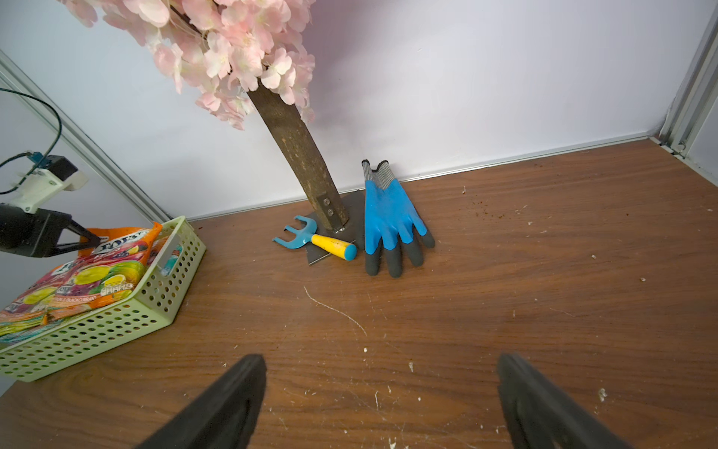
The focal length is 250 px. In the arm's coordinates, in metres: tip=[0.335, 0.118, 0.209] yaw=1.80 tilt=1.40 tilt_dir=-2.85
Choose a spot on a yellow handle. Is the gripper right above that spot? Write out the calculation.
Yellow handle: at (337, 247)
Going straight down, the gripper lands: below the image
Offset right in the image: about -0.106 m
Offset up in the image: about 0.261 m
Image right, in the arm's axes = (cos(yaw), sin(yaw)) = (cos(1.80), sin(1.80)) = (-0.227, 0.974)
Image up, in the arm's axes = (-sin(yaw), cos(yaw)) = (-0.974, -0.227)
Move = offset right * image right + offset up * image up = -0.106 * (-0.227, 0.974) + 0.261 * (-0.974, -0.227) = (-0.230, -0.162) m
New position = tip + move = (0.335, 0.118) + (-0.230, -0.162) = (0.105, -0.044) m
Length of the move = sqrt((-0.230)^2 + (-0.162)^2) = 0.281 m
Lined up (within 0.02 m)? 0.281 >= 0.02, so no
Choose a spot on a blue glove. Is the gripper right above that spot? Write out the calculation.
Blue glove: at (392, 220)
Going straight down, the gripper lands: below the image
Offset right in the image: about -0.012 m
Offset up in the image: about 0.293 m
Image right, in the arm's axes = (cos(yaw), sin(yaw)) = (cos(1.80), sin(1.80)) = (-0.227, 0.974)
Image up, in the arm's axes = (-sin(yaw), cos(yaw)) = (-0.974, -0.227)
Move = offset right * image right + offset up * image up = -0.012 * (-0.227, 0.974) + 0.293 * (-0.974, -0.227) = (-0.283, -0.078) m
New position = tip + move = (0.335, 0.118) + (-0.283, -0.078) = (0.052, 0.040) m
Length of the move = sqrt((-0.283)^2 + (-0.078)^2) = 0.294 m
Lined up (within 0.02 m)? 0.294 >= 0.02, so no
